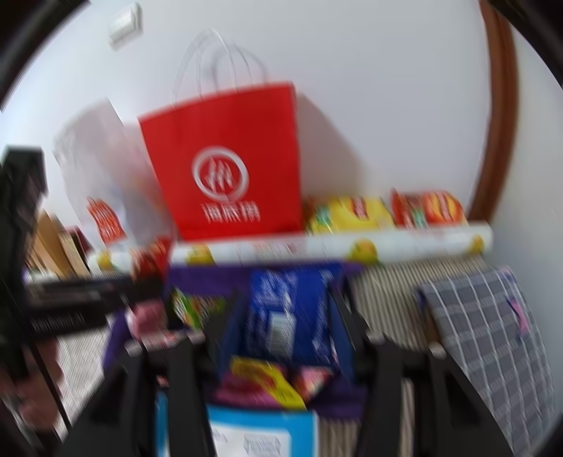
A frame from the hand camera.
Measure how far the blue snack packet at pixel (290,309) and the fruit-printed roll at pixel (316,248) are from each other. about 0.210 m
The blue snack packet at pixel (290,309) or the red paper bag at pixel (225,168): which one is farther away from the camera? the red paper bag
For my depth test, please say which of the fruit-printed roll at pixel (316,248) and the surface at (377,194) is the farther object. the surface at (377,194)
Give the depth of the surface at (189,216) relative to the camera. about 0.348 m
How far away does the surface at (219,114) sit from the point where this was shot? about 0.237 m
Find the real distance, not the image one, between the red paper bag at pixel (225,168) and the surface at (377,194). about 0.319 m
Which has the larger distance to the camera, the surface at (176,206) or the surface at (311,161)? the surface at (311,161)
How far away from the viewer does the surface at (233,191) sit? about 0.311 m
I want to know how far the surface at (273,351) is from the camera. about 0.098 m
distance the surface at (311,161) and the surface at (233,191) about 0.172 m
